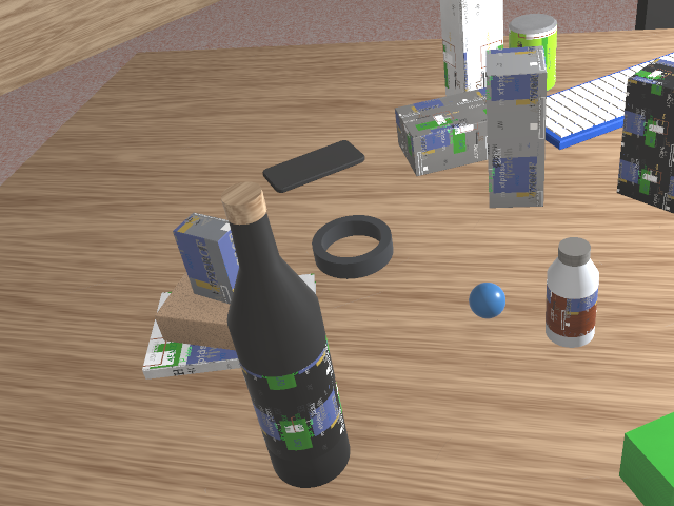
Can you measure the phone at <313, 166> to the box at <516, 125>? [millimetres] Just the number.
Answer: 334
The bottle at <572, 294> from point <151, 125>, distance? [millimetres] Just the number.
Answer: 864
What's the 3D distance point <265, 285> to point <314, 64>? [millimetres] Just the number.
Answer: 956
Camera-to-box at <516, 125> range? [millimetres] Just the number.
Answer: 912
How far does the camera sit from the bottle at <572, 294>? [millimetres] Just the number.
Answer: 735
Say the depth of point <265, 285>. [millimetres] Just the number.
Answer: 567
